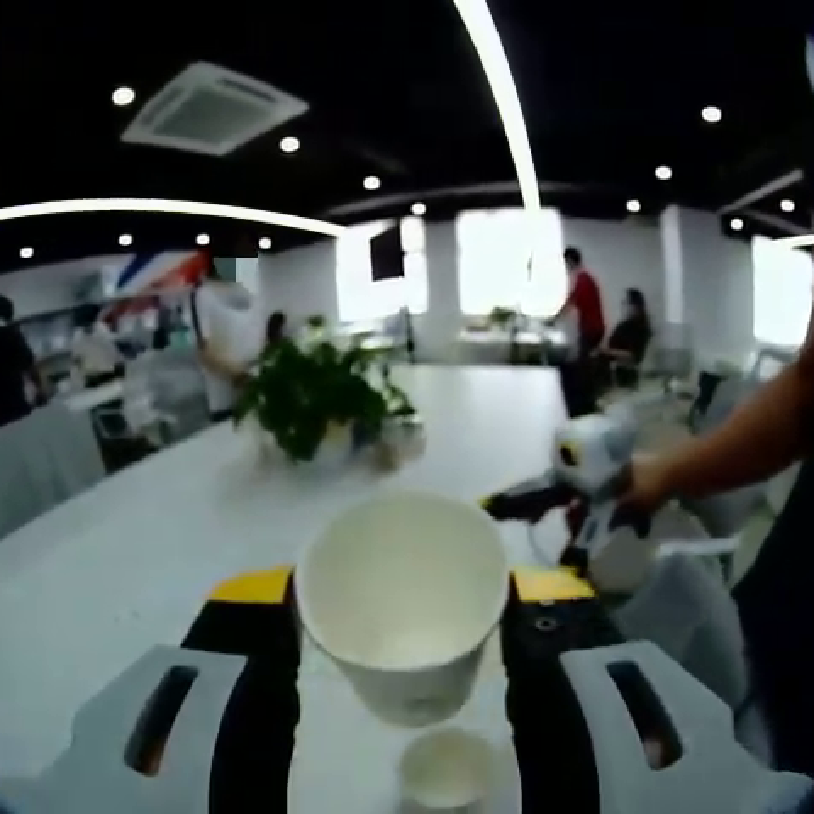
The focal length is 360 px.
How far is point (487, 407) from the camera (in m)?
1.227
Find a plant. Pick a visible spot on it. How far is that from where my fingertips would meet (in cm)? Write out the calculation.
Where the fingertips would meet: pixel (383, 556), depth ≈ 12.4 cm
Plant: pixel (311, 389), depth ≈ 72.5 cm
Forward = object depth - fingertip depth = 72.5 - 12.4 = 60.1 cm
Right of the fingertips ≈ -15.8 cm
Down from the fingertips ≈ -10.7 cm
Total distance = √(forward² + right² + down²) = √(60.1² + (-15.8)² + (-10.7)²) = 63.1 cm
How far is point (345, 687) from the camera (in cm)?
31.4
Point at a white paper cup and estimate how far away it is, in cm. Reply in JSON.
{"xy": [401, 585], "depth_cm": 12.0}
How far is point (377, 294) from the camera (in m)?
5.571
